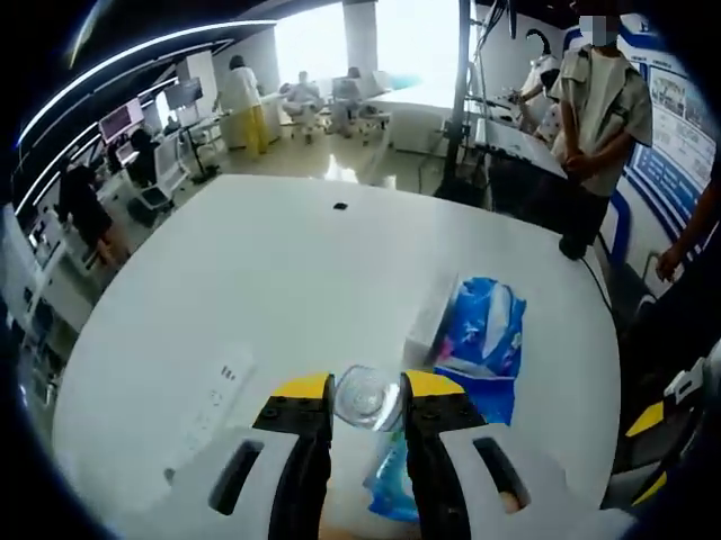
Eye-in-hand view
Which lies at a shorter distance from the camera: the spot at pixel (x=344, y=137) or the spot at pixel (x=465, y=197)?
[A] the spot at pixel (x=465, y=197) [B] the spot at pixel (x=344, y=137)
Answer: [A] the spot at pixel (x=465, y=197)
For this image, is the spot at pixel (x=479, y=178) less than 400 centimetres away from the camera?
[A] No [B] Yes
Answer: [B] Yes
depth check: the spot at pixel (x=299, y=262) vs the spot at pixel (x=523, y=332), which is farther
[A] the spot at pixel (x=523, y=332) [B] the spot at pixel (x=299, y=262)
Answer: [B] the spot at pixel (x=299, y=262)
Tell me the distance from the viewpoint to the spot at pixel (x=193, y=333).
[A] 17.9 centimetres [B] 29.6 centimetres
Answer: [B] 29.6 centimetres
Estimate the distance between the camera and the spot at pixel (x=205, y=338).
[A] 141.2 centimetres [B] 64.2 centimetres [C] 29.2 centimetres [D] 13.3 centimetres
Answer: [C] 29.2 centimetres
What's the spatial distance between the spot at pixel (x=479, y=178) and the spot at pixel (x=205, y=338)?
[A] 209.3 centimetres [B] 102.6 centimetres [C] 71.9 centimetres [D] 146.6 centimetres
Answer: [A] 209.3 centimetres
